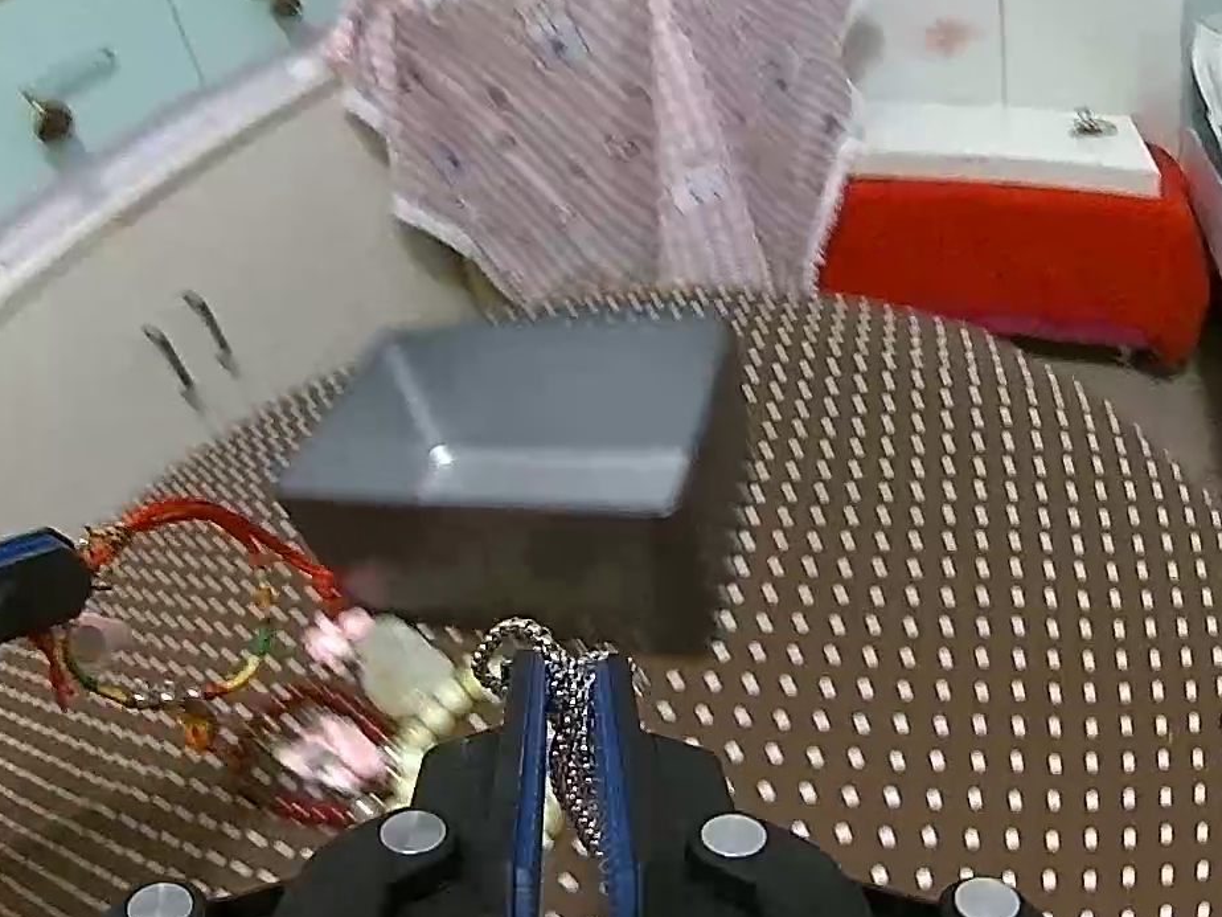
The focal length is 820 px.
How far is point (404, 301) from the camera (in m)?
1.21
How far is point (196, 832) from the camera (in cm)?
24.6
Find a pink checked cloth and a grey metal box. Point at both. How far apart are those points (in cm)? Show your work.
Pink checked cloth: pixel (628, 105), depth ≈ 93.1 cm
Grey metal box: pixel (548, 469), depth ≈ 34.0 cm
Difference in the image plane ≈ 46.0 cm
Depth difference = 93.1 − 34.0 = 59.1 cm
Distance = √(difference in the image plane² + depth difference²) = √(46.0² + 59.1²) = 74.9 cm
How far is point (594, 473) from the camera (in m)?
0.33
